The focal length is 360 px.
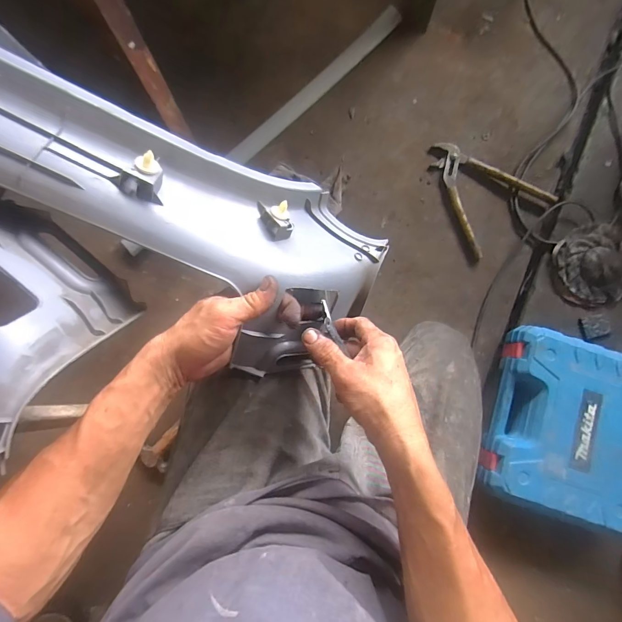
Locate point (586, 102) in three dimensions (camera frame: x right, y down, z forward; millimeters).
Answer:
(570, -431, 744)

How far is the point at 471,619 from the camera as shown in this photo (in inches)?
9.96

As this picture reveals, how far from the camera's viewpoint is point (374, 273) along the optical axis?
1.319ft

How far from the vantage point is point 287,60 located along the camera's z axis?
781 mm

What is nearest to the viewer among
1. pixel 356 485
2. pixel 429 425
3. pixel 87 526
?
pixel 87 526

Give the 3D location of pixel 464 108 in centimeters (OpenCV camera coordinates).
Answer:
(30.9, -40.6, 72.3)

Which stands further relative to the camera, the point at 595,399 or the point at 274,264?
the point at 595,399

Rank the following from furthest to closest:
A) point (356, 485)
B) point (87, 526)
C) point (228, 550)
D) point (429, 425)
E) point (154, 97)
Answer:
point (154, 97), point (429, 425), point (356, 485), point (228, 550), point (87, 526)

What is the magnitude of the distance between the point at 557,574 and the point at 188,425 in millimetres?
623

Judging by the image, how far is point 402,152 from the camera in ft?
2.367

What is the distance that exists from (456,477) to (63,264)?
46.2cm

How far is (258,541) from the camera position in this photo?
0.321 m

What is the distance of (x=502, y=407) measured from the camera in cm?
59.7

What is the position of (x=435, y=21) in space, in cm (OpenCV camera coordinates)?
(26.2, -61.2, 76.2)

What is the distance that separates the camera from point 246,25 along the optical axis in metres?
0.710

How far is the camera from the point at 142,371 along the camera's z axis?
0.977 feet

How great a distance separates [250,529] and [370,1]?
3.115 feet

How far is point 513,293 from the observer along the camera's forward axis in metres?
0.679

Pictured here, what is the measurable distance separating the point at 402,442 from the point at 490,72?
2.673 ft

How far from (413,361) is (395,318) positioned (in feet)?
0.558

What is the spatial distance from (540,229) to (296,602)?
0.721 metres

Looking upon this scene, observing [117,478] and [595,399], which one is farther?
[595,399]

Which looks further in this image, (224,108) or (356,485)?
(224,108)
